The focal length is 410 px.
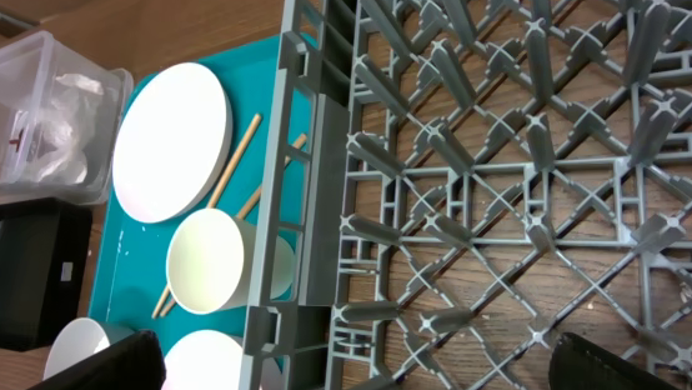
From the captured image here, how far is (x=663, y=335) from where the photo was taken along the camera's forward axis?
8.47 inches

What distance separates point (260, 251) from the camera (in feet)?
0.84

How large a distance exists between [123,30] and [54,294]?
0.38 m

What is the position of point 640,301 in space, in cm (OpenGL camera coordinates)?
(17.4, -6.3, -23.2)

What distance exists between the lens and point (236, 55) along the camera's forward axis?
17.52 inches

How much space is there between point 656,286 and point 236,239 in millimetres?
267

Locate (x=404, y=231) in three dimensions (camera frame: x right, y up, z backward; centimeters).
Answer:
(4.4, -2.8, -30.3)

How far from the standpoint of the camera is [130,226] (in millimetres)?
490

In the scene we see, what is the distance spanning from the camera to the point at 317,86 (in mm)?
313

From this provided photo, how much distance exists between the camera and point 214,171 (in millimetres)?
413

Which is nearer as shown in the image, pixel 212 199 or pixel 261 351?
pixel 261 351

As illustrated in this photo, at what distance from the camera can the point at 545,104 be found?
284 millimetres

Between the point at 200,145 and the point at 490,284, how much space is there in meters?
0.34

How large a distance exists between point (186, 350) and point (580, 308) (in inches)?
12.00

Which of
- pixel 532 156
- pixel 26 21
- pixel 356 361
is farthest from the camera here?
pixel 26 21

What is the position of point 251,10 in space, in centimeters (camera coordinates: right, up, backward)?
(-10.8, 21.2, -47.2)

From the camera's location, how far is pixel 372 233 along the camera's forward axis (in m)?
0.26

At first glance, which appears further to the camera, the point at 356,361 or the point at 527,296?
the point at 356,361

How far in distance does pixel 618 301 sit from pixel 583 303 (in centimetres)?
1.9

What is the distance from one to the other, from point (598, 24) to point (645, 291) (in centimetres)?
16.9

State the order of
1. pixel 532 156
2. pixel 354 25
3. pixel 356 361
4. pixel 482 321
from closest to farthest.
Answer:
pixel 532 156
pixel 482 321
pixel 356 361
pixel 354 25

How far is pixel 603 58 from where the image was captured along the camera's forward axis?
10.34 inches

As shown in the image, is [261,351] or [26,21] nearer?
[261,351]
